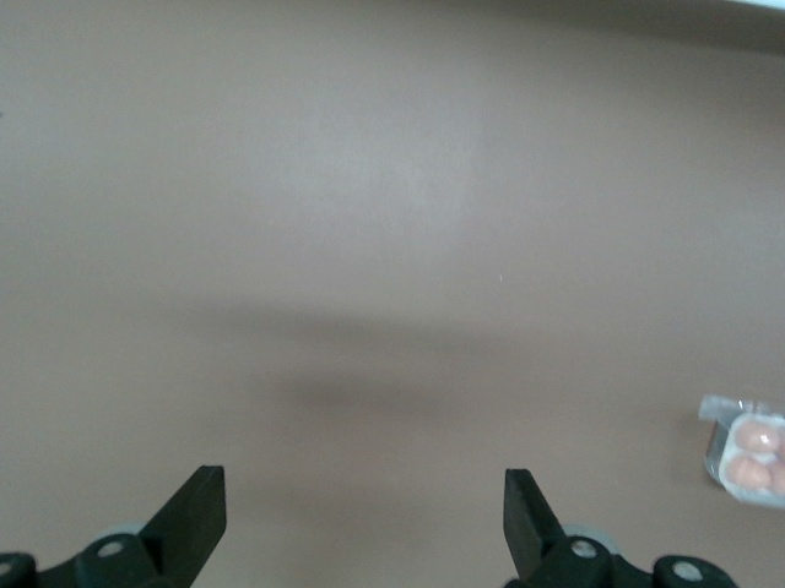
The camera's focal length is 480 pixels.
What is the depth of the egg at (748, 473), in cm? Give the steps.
Actual size: about 3.5 cm
Edges: (744, 486), (753, 458)
Size in pixels = sqrt((753 - 744)^2 + (486 - 458)^2) = 29 px
Distance = focal length * actual size / size in pixels = 480 * 3.5 / 29 = 57.9 cm
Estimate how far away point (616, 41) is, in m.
0.534
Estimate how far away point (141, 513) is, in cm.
58.3
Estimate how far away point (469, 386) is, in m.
0.580
